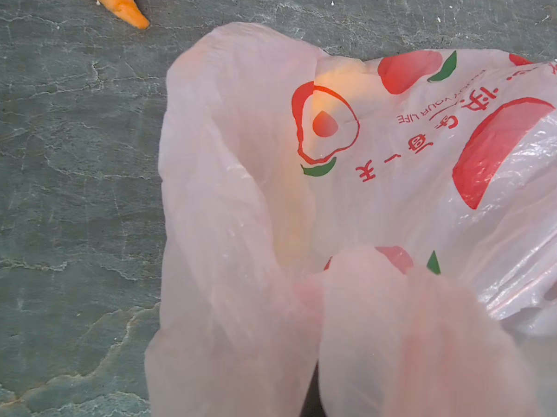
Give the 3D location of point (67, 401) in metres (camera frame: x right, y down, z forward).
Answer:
(-0.114, 0.100, 0.215)

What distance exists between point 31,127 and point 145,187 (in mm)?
78

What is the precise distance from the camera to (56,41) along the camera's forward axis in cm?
25.2

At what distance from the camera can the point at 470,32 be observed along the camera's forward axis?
29.3 centimetres

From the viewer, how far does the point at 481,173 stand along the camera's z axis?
0.119 meters

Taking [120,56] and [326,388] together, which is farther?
[120,56]

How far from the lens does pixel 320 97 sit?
0.209m

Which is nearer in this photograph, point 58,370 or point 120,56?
point 58,370

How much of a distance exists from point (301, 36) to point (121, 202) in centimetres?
18.9

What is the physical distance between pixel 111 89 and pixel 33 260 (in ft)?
0.375

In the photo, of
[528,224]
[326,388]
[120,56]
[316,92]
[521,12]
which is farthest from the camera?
[521,12]

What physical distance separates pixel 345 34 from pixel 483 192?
8.57 inches

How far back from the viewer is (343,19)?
0.916 feet

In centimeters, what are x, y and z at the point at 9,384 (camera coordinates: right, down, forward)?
(-14.2, 8.8, 21.5)

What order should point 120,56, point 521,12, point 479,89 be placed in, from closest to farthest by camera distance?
point 479,89, point 120,56, point 521,12

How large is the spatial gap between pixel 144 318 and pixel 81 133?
0.407 ft

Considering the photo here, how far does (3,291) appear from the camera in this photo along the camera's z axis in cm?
22.2

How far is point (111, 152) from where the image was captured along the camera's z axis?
24.1 centimetres

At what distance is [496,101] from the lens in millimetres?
132

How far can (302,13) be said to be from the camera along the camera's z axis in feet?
0.905

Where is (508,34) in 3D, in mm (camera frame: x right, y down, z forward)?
(262, -188, 299)

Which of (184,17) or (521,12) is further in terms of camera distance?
(521,12)

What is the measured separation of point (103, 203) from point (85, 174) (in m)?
0.022
